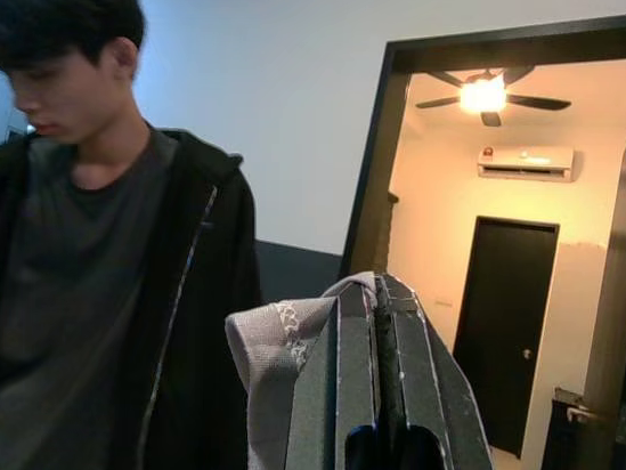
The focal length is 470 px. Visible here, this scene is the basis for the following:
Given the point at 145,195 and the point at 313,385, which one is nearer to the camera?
the point at 313,385

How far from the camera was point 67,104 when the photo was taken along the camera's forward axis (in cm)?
59.1

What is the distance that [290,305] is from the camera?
0.382 feet

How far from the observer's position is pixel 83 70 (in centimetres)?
58.1

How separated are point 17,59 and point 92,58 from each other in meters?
0.078

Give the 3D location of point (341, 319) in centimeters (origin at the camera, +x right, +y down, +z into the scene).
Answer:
(0.5, 1.5, 8.1)

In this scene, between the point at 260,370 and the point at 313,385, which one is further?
the point at 260,370

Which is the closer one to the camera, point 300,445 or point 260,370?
point 300,445

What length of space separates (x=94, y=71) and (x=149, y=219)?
0.205 m

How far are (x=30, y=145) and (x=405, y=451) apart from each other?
787 millimetres

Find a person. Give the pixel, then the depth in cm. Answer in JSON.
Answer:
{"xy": [94, 245], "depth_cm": 66.4}

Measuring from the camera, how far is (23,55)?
542mm

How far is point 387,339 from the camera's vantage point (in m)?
0.084

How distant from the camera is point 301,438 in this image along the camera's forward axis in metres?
0.069

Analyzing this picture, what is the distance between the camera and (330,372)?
0.079 metres

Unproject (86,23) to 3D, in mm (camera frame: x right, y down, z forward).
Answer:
(-267, -249, 556)

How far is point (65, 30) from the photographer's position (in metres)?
0.547

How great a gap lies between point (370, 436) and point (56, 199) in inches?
28.39
